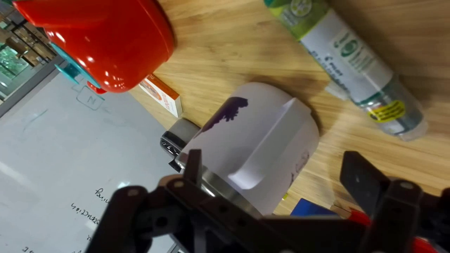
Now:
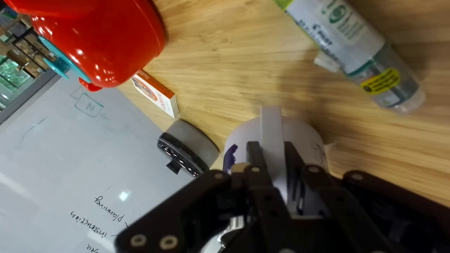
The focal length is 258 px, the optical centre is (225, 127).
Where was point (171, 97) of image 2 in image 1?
[175, 98]
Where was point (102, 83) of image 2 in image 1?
[110, 89]
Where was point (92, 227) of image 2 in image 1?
[92, 219]
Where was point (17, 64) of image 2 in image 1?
[15, 52]
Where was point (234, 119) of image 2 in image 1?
hidden
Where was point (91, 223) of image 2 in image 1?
[91, 215]
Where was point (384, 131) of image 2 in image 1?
[387, 149]
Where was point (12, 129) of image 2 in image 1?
[13, 120]
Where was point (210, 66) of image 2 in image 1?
[217, 74]
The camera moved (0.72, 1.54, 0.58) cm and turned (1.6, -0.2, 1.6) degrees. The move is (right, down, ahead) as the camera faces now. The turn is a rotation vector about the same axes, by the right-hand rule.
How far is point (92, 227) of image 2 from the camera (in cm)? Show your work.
In image 1: (92, 219)
Lens distortion: small
With the camera's turn undone = (92, 219) rotated by (-1.6, 0.2, -1.6) degrees = (94, 231)
Parallax in y = 231 − 227 = 4 px, too small to triangulate
Estimated depth ≈ 120.3 cm
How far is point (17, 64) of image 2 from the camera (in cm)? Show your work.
In image 1: (15, 52)
Lens distortion: small
With the camera's turn undone = (15, 52) rotated by (-1.6, 0.2, -1.6) degrees = (16, 66)
Parallax in y = 66 − 64 = 2 px, too small to triangulate
Estimated depth ≈ 431.7 cm
